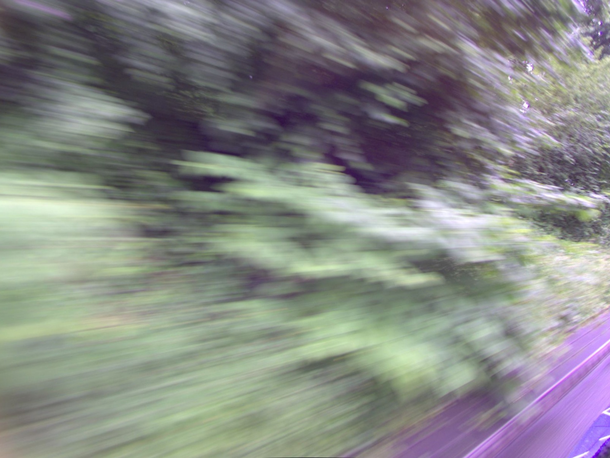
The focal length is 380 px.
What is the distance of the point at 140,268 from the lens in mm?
3932

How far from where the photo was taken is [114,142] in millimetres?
4148

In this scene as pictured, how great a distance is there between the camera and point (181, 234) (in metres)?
4.23

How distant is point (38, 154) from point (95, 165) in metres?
0.62

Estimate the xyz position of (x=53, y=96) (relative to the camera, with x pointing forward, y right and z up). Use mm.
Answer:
(3397, -2237, 1135)

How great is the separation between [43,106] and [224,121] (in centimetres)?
173

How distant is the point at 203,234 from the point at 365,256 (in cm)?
170

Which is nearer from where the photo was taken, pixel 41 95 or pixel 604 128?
pixel 41 95

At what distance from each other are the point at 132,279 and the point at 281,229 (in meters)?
1.59

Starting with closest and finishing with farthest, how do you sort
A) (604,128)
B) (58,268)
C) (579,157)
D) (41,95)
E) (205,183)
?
(58,268) → (41,95) → (205,183) → (604,128) → (579,157)

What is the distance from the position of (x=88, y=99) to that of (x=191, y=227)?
5.08 ft

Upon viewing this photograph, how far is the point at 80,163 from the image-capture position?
3866mm

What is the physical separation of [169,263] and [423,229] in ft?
9.44

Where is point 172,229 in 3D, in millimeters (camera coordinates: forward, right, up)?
(4573, -1590, -12)

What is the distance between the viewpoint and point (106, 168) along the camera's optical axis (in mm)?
4075

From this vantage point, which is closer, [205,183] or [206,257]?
[206,257]

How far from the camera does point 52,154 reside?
3.42 metres

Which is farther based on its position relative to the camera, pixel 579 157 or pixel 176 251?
pixel 579 157

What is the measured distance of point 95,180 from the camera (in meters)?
3.87

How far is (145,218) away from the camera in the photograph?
3.99 meters

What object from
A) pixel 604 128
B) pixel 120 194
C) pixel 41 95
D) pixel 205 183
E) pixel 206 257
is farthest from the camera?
pixel 604 128

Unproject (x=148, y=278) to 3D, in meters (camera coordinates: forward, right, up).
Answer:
(3.87, -1.58, -0.48)

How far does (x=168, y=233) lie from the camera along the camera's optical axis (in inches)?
187
